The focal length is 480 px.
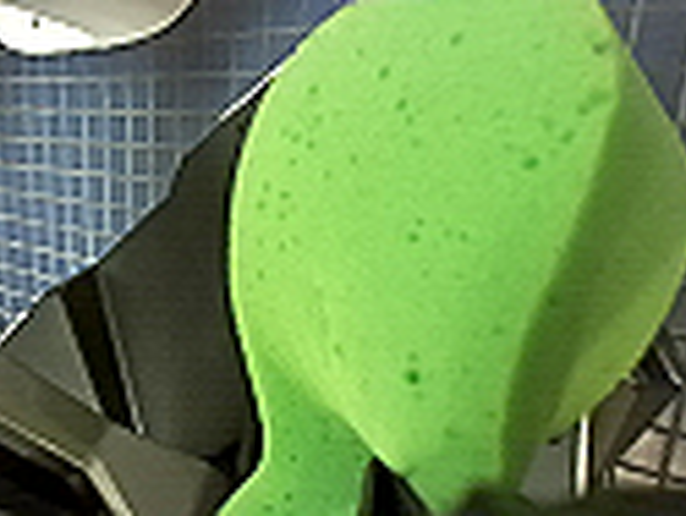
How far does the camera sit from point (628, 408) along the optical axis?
0.265 metres

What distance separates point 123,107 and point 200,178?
475mm

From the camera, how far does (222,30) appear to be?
0.664 meters

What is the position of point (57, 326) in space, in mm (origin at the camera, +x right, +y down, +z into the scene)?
(-295, 71, 487)

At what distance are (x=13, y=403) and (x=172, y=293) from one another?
20.1 centimetres

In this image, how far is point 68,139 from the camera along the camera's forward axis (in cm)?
84.4

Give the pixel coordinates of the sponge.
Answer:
(463, 233)

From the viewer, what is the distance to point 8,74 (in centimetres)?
89.4

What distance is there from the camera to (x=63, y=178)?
2.842 ft

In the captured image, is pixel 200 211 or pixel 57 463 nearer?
pixel 57 463

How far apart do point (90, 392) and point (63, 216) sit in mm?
541

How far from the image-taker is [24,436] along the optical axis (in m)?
0.267

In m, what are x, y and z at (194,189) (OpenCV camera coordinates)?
(-0.129, -0.060, 0.415)

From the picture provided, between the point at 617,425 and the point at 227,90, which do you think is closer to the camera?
the point at 617,425

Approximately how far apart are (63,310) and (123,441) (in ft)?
0.793

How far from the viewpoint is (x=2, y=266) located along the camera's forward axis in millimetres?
995

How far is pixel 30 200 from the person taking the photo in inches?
36.17

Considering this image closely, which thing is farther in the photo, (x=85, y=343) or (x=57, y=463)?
(x=85, y=343)
